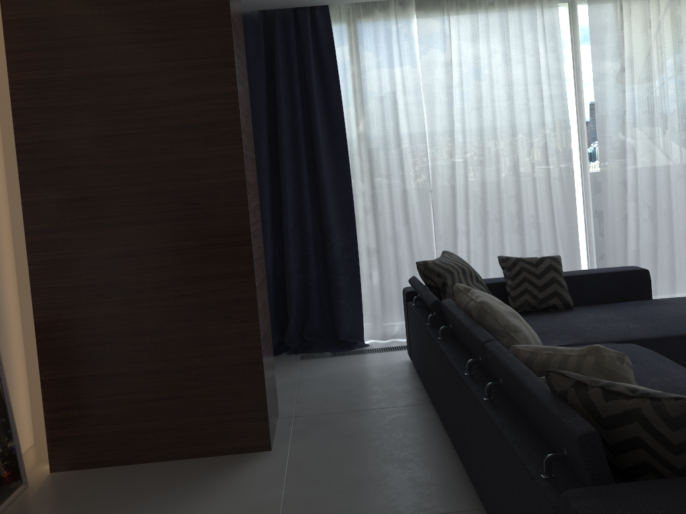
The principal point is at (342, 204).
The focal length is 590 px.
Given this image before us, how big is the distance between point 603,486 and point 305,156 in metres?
3.34

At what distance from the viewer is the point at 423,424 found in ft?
9.70

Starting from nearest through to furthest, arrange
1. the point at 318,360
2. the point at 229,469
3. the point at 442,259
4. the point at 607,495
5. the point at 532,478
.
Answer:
the point at 607,495
the point at 532,478
the point at 229,469
the point at 442,259
the point at 318,360

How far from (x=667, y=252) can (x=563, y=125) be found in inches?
49.7

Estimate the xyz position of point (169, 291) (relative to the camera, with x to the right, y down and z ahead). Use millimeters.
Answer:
(-814, 409, 2772)

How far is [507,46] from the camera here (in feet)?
14.6

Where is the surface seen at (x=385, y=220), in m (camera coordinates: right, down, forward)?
(0.33, 0.12, 4.54)

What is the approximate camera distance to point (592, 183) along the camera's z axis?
186 inches

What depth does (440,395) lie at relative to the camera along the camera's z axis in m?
2.85

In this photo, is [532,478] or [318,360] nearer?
[532,478]

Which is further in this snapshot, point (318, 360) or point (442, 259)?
point (318, 360)

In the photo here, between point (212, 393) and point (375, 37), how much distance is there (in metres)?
2.84

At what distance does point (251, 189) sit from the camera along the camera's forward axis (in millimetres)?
2933

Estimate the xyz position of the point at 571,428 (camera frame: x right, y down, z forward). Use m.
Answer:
(0.55, 0.54, 1.42)

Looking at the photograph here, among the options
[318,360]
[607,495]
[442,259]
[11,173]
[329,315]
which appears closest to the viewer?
[607,495]

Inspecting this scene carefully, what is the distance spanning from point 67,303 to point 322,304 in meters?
2.09

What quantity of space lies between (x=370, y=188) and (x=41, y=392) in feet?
8.28

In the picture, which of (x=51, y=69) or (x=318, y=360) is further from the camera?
(x=318, y=360)

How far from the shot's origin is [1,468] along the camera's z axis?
2.51 metres

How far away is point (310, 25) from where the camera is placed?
4.36 meters

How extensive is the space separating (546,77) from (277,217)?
2.31m

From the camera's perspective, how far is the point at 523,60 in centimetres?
448

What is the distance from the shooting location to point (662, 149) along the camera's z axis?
14.8ft
